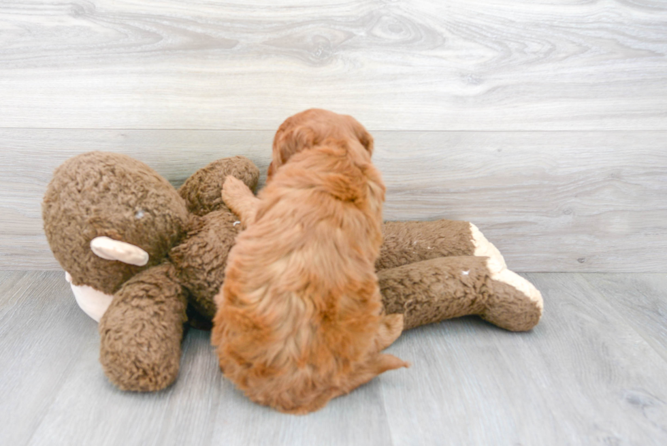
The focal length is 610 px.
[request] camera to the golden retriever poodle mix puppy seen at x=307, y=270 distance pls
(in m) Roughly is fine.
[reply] 0.56 meters.
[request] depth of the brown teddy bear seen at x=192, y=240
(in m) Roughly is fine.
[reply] 0.68 meters.
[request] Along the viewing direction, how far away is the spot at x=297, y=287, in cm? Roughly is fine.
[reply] 56 centimeters.
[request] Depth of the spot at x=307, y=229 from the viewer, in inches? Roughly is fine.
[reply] 23 inches.
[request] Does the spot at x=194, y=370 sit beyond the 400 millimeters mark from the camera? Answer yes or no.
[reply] Yes.
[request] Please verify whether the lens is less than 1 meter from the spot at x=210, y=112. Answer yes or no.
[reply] Yes.
